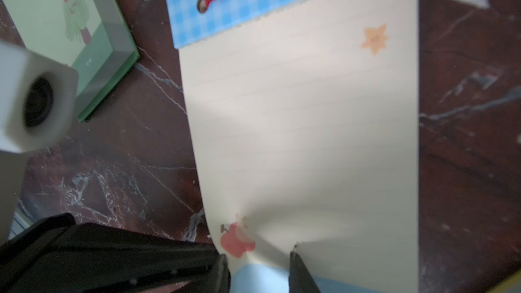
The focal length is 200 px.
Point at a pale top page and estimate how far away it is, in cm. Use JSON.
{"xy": [300, 86], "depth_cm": 8.3}
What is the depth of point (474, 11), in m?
0.065
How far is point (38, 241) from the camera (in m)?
0.089
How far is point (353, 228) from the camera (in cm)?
9.0
